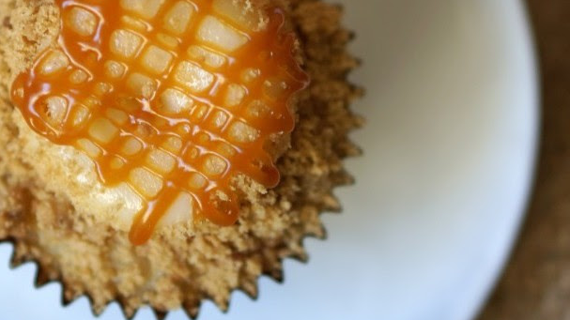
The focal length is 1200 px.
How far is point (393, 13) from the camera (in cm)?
24.8
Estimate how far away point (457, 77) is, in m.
0.24
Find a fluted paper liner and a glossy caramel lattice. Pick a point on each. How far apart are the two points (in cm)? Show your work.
Fluted paper liner: pixel (333, 175), depth ≈ 20.4 cm
Glossy caramel lattice: pixel (163, 84), depth ≈ 18.0 cm
Gap in the image plane ≈ 3.1 cm
Depth gap = 20.4 - 18.0 = 2.4 cm
Total distance = √(gap in the image plane² + depth gap²) = √(3.1² + 2.4²) = 3.9 cm
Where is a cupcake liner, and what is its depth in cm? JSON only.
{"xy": [54, 275], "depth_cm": 19.8}
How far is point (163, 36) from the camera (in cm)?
18.0
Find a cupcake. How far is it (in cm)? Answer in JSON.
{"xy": [152, 101], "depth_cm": 18.0}
